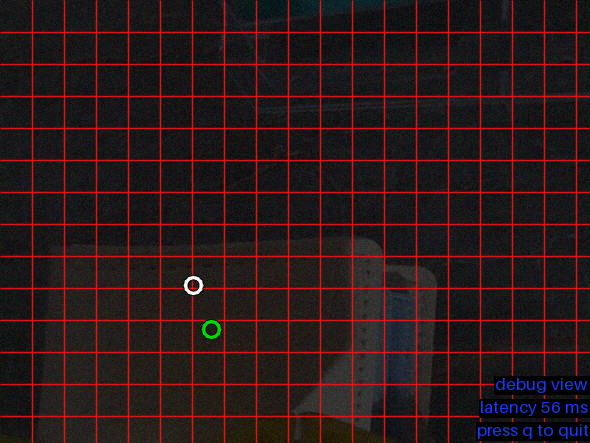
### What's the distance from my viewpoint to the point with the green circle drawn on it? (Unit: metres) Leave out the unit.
0.09

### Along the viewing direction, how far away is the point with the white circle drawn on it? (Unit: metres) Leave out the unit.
0.09

